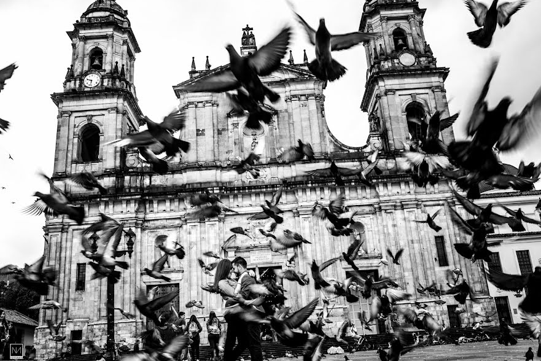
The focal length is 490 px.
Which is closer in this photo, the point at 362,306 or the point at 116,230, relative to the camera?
the point at 116,230

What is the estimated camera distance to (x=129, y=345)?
76.3 feet

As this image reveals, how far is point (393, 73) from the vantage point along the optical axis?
2862cm

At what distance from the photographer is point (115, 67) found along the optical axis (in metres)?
29.8

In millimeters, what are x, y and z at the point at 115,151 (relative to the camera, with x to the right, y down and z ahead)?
(-8762, -1617, 27903)

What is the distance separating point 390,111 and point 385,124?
2.57ft

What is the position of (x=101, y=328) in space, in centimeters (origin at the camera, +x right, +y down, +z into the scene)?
(-834, 730, 2425)

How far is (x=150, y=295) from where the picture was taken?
523 inches

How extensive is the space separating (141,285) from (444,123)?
1994cm

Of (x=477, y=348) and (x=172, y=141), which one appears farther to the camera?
(x=477, y=348)

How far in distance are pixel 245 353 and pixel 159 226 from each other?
12.2 m

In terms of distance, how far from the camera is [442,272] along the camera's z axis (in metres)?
25.2

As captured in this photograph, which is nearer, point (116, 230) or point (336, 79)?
point (336, 79)

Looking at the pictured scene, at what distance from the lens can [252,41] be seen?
3076 cm

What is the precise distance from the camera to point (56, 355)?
2350 centimetres

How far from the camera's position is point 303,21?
6.86 metres

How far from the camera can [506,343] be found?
9.62 m

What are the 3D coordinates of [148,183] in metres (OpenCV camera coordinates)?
(-6.71, 0.19, 27.20)

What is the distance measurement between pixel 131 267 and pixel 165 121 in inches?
753

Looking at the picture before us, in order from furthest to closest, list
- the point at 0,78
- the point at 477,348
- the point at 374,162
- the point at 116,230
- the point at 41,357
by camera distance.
the point at 41,357, the point at 477,348, the point at 374,162, the point at 116,230, the point at 0,78

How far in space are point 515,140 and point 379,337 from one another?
1741 centimetres

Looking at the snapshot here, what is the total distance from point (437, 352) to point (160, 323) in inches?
331

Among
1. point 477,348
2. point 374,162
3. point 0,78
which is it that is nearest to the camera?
point 0,78
